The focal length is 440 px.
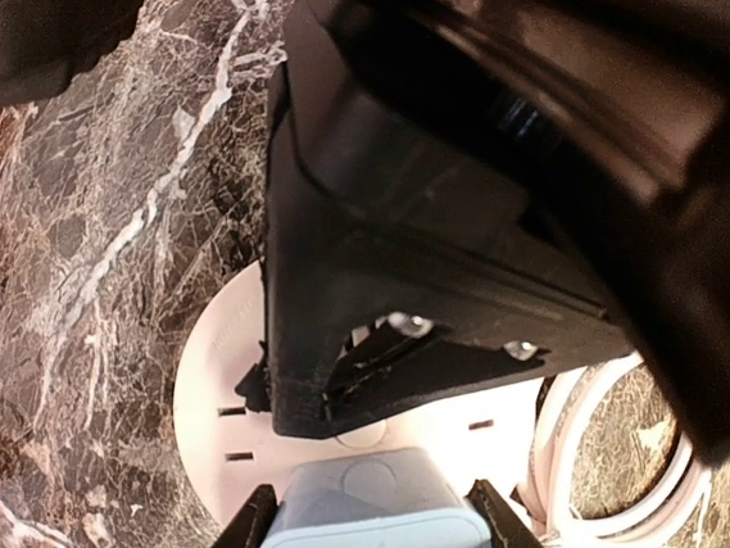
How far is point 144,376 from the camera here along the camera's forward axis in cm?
13.4

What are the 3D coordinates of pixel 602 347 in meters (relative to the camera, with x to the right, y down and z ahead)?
(0.039, 0.012, 0.065)

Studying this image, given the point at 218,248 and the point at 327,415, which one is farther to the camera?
the point at 218,248

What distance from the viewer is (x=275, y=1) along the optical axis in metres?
0.151

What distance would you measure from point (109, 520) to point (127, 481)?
2.0 centimetres

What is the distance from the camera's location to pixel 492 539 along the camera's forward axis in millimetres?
70

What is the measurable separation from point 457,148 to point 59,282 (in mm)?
156

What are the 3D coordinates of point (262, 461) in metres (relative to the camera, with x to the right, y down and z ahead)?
(-0.027, 0.050, 0.108)

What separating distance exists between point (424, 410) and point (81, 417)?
0.120m

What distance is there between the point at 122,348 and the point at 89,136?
81mm

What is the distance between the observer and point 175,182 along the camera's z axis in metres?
0.141

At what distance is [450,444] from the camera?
112mm

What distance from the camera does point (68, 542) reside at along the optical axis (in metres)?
0.124

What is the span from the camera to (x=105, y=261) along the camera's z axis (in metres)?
0.136

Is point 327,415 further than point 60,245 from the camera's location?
No

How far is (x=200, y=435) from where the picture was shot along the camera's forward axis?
4.23 inches

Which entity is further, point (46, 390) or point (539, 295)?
point (46, 390)
